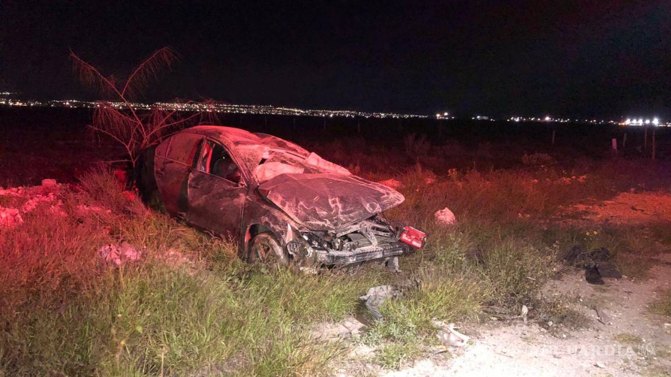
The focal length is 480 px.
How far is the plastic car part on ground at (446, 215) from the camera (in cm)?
766.0
